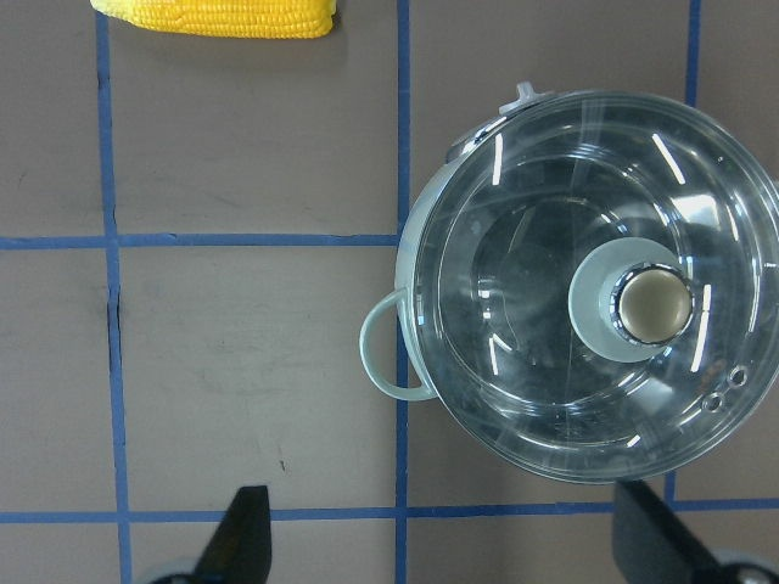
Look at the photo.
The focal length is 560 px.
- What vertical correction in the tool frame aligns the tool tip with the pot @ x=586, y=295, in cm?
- You'd move 4.1 centimeters up.
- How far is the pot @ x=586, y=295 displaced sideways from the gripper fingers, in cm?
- 9.2 centimeters right, more or less.
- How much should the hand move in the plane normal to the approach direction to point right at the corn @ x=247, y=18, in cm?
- It's 11.9 centimeters left and 23.2 centimeters up.
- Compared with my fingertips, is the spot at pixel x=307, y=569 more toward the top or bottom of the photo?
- The spot at pixel x=307, y=569 is closer to the bottom edge than the fingertips.
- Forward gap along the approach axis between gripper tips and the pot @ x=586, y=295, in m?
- That'd be 0.149 meters.
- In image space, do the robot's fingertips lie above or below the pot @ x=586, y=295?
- In the photo, the robot's fingertips are below the pot @ x=586, y=295.
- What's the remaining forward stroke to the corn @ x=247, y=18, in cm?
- Around 27.8 centimeters forward.
